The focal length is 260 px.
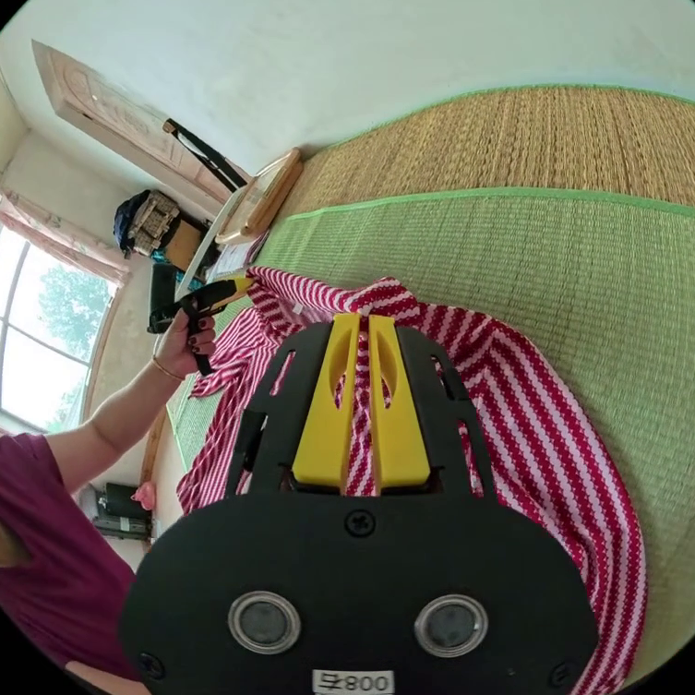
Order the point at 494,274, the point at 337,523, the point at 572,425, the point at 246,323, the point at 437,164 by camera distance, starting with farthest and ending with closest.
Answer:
the point at 246,323 > the point at 437,164 > the point at 494,274 > the point at 572,425 > the point at 337,523

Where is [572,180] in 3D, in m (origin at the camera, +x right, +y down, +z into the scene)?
(0.272, -0.195, 0.199)

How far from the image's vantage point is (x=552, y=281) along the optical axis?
0.21 meters

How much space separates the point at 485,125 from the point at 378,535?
52.6 centimetres

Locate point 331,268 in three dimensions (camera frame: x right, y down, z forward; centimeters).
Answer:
(-2.9, -14.1, 45.3)

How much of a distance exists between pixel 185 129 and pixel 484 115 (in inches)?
47.45

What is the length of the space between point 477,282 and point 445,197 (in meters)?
0.15

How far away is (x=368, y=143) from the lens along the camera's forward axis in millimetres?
516

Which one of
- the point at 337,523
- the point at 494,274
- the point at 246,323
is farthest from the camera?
the point at 246,323

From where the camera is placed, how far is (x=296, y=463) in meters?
0.07

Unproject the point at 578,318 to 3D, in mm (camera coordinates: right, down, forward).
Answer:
(213, -21, 182)

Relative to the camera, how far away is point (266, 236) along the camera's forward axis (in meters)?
0.73

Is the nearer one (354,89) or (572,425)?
(572,425)

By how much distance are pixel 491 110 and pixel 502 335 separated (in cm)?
42.3

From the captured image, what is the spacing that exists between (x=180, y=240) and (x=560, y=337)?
263.8cm

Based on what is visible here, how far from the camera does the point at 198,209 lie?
1635 millimetres

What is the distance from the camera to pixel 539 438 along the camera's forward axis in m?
0.18

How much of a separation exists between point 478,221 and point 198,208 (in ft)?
6.75

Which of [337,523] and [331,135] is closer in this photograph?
[337,523]

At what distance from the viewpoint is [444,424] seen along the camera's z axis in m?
0.07

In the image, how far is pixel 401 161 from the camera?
1.351 ft

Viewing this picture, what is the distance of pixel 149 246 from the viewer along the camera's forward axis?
5.840 ft

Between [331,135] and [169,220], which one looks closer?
[331,135]
